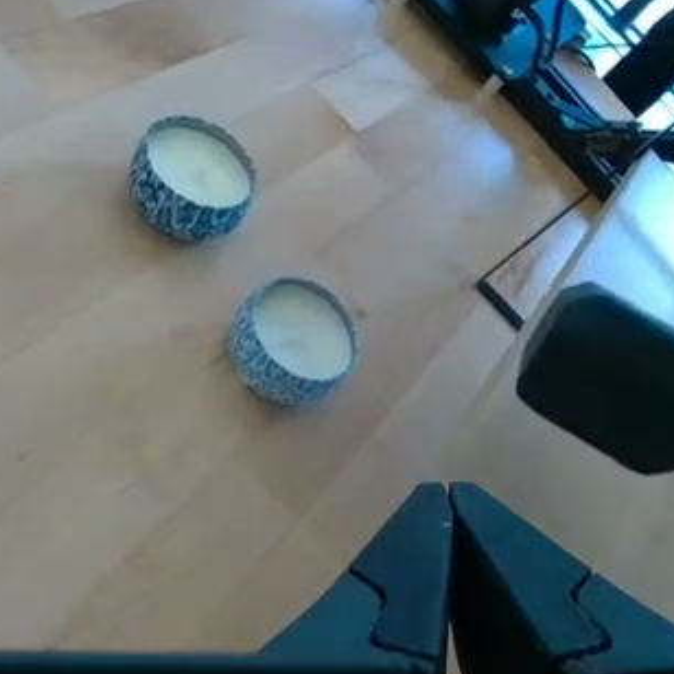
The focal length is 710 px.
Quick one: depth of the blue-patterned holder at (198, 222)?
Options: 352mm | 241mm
352mm

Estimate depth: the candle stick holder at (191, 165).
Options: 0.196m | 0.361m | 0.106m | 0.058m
0.361m

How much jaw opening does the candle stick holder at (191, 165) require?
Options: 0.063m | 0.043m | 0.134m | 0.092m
0.063m

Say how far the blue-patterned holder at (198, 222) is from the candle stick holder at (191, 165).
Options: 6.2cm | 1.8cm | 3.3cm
3.3cm

